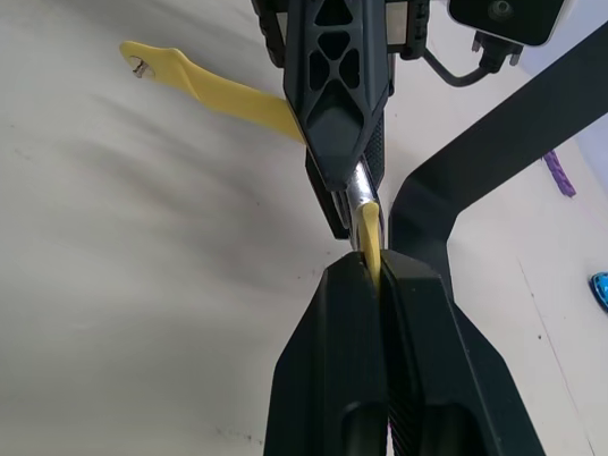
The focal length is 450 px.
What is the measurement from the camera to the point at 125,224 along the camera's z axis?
0.567 ft

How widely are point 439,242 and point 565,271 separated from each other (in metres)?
0.21

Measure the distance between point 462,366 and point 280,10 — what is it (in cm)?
12.4

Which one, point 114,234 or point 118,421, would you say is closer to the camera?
point 118,421

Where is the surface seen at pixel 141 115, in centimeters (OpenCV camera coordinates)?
(-7.4, -5.2, 20.6)

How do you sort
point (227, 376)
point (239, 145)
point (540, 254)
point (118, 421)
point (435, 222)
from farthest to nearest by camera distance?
point (540, 254)
point (435, 222)
point (239, 145)
point (227, 376)
point (118, 421)

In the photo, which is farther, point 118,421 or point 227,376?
point 227,376

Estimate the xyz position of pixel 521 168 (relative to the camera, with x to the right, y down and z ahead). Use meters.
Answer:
(0.135, -0.037, 0.271)

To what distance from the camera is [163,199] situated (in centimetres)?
18.9

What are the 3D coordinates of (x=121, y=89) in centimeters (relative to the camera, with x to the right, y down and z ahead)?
(-8.4, -6.4, 20.8)

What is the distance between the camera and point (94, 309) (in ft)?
0.49

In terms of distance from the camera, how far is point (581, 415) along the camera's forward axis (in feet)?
0.98

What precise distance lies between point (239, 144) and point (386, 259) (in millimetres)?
165

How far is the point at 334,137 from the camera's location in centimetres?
10.8

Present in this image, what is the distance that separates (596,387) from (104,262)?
0.36 m

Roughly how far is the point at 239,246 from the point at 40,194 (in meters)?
0.08

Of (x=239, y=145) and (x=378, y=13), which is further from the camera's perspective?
(x=239, y=145)

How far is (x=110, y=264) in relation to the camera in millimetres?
161

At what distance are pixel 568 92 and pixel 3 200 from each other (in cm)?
26.0

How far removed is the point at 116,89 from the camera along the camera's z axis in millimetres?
206

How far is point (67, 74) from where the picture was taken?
0.19 metres

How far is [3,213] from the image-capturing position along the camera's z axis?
5.86 inches

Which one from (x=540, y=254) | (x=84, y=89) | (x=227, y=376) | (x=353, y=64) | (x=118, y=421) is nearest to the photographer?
(x=353, y=64)
